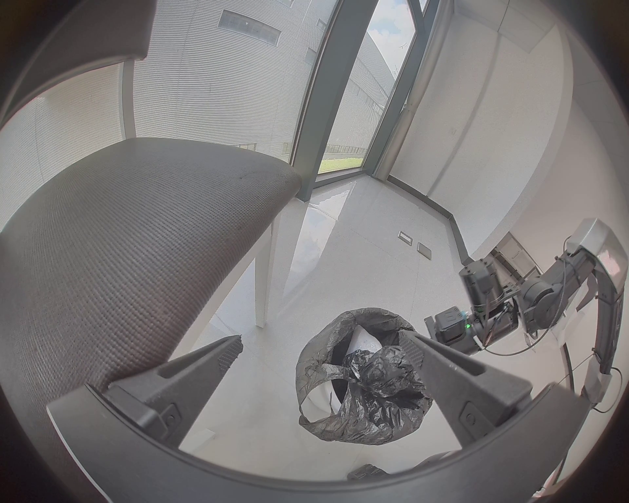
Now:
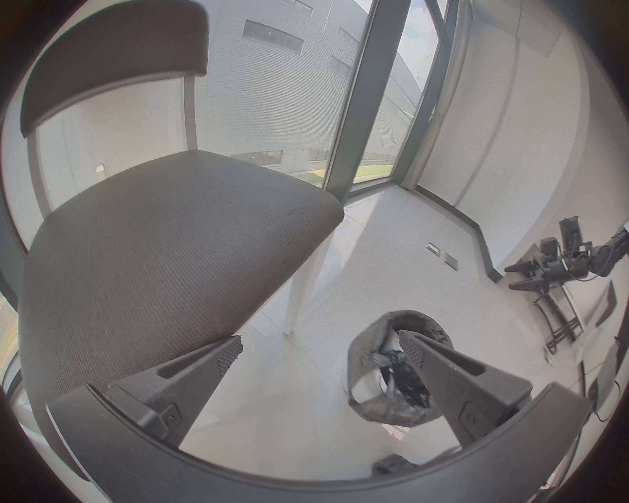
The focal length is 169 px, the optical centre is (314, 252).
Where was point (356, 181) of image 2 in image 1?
[325, 170]
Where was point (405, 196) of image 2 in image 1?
[376, 187]
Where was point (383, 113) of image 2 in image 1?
[352, 100]
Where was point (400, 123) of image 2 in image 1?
[371, 112]
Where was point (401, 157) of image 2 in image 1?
[372, 147]
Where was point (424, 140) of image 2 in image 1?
[396, 131]
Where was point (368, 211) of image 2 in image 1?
[340, 203]
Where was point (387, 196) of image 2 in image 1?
[359, 187]
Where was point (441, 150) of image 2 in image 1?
[413, 140]
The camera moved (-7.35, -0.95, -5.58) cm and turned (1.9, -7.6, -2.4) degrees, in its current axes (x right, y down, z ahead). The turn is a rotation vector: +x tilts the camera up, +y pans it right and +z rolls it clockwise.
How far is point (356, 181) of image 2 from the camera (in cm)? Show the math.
In image 1: (325, 170)
Lens distortion: small
Corrected for the turn = (325, 170) rotated by (-1.9, 7.6, 2.4) degrees = (351, 176)
Parallax in x = 351 - 356 = -5 px, too small to triangulate
Depth by eye ~ 140.8 cm
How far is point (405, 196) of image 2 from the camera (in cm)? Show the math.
In image 1: (376, 187)
Lens distortion: too large to triangulate
Depth by eye ~ 176.8 cm
